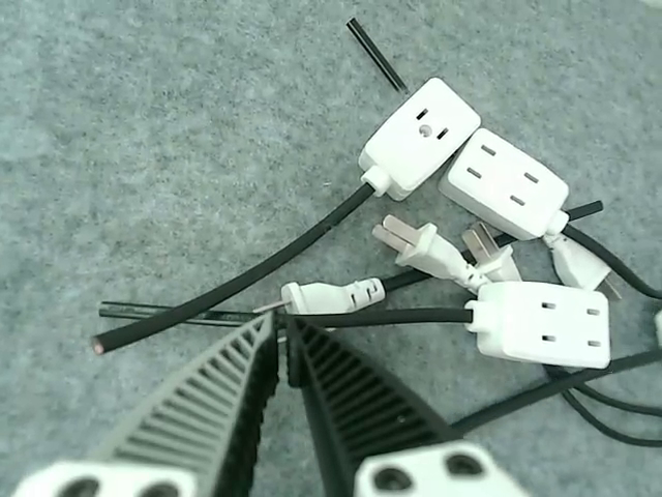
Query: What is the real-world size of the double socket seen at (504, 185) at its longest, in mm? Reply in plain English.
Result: Measured end to end, the double socket seen at (504, 185) is approximately 57 millimetres.
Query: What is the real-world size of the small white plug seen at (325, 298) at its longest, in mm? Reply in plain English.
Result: Measured end to end, the small white plug seen at (325, 298) is approximately 41 millimetres.
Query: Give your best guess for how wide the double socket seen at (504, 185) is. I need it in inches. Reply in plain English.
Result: The real-world width of the double socket seen at (504, 185) is close to 1.3 inches.
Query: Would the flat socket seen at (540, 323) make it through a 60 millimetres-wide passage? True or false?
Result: true
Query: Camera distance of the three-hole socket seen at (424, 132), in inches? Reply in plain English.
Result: The three-hole socket seen at (424, 132) appears at a camera distance of 8.0 inches.
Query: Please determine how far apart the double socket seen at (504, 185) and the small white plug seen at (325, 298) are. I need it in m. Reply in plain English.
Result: The real-world distance between the double socket seen at (504, 185) and the small white plug seen at (325, 298) is approximately 0.094 metres.
